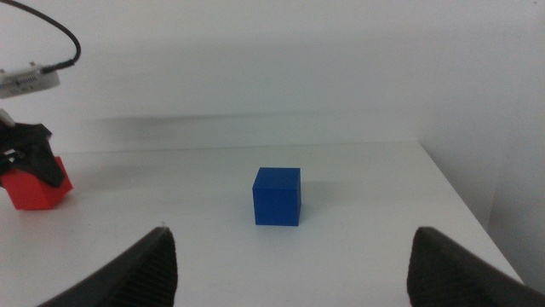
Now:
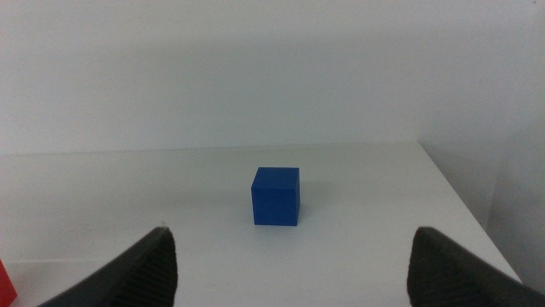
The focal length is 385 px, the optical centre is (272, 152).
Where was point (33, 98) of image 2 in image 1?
[34, 98]
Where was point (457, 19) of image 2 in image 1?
[458, 19]
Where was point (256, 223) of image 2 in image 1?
[258, 223]
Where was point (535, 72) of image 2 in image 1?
[536, 73]
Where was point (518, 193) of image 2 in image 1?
[519, 193]
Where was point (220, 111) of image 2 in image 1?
[220, 111]
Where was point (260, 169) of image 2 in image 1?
[261, 169]
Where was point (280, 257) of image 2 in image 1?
[282, 257]
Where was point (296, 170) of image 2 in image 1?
[297, 170]
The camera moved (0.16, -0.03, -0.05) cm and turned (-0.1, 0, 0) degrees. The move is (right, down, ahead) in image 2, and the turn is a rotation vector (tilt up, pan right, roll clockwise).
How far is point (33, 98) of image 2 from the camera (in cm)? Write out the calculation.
Same point in image 1: (34, 98)
Lens distortion: small
Corrected for the turn = (34, 98) rotated by (0.1, 0, 0) degrees = (34, 97)
Shift in x = 34 - 33 = 1 px, too small to triangulate
Depth by eye: about 63.8 cm
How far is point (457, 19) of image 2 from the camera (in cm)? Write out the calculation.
Same point in image 1: (458, 19)
Lens distortion: small
Corrected for the turn = (458, 19) rotated by (0.1, 0, 0) degrees = (458, 18)
Shift in x = 458 - 457 = 1 px, too small to triangulate
Depth by eye: about 56.0 cm
